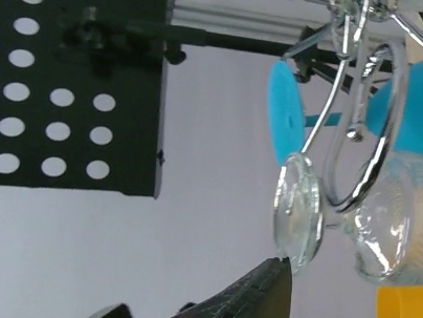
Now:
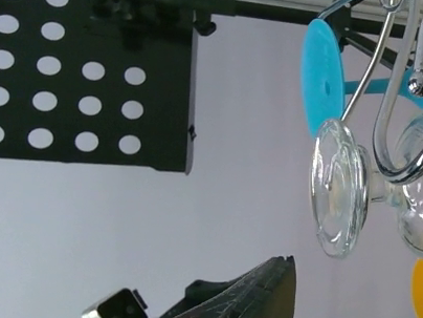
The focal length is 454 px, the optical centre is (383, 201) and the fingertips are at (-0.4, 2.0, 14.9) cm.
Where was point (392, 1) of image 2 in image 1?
[345, 51]
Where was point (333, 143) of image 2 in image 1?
[295, 173]
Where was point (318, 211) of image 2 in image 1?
[278, 233]
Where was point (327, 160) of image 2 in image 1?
[289, 187]
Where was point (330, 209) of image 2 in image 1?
[289, 232]
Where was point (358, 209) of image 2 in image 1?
[313, 233]
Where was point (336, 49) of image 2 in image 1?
[297, 88]
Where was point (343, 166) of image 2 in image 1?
[302, 194]
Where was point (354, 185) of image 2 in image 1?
[311, 212]
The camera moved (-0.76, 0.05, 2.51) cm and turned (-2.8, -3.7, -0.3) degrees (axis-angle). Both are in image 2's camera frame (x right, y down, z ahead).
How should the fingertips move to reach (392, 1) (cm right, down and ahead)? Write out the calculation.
Match in image 1: (345, 51)
Lens distortion: small
Without the rotation = (345, 51) rotated by (2.8, 3.7, 0.3) degrees = (375, 26)
Parallax in y = 26 − 1 = 25 px
Pixels from centre = 26 − 201 = -175 px
Depth = (focal length × move down − pixels from centre × move ahead) ÷ parallax = (454 × 0.05 − (-175) × 2.51) ÷ 25 = (22.7 − (-439.25)) ÷ 25 = 461.95 ÷ 25 = 18.5 cm
Right of the camera = (x − centre x) × depth ÷ focal length = (392 − 383) × 18.5 ÷ 454 = 0.4 cm
Down from the camera = (y − centre y) × depth ÷ focal length = (1 − 201) × 18.5 ÷ 454 = -8.1 cm
Offset = (right, down, depth) − fingertips = (0.4, -8.1, 18.5) − (-0.4, 2.0, 14.9) = (0.8, -10.1, 3.6) cm
Between the fingers? no
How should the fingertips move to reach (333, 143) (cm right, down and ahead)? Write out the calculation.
Match in image 1: (295, 173)
Lens distortion: small
Without the rotation = (295, 173) rotated by (2.8, 3.7, 0.3) degrees = (325, 151)
Parallax in x = 325 − 333 = -8 px, too small to triangulate
Depth ≈ 17.7 cm
Right of the camera = (x − centre x) × depth ÷ focal length = (333 − 383) × 17.7 ÷ 454 = -1.9 cm
Down from the camera = (y − centre y) × depth ÷ focal length = (143 − 201) × 17.7 ÷ 454 = -2.3 cm
Offset = (right, down, depth) − fingertips = (-1.9, -2.3, 17.7) − (-0.4, 2.0, 14.9) = (-1.5, -4.3, 2.8) cm
Between the fingers? no
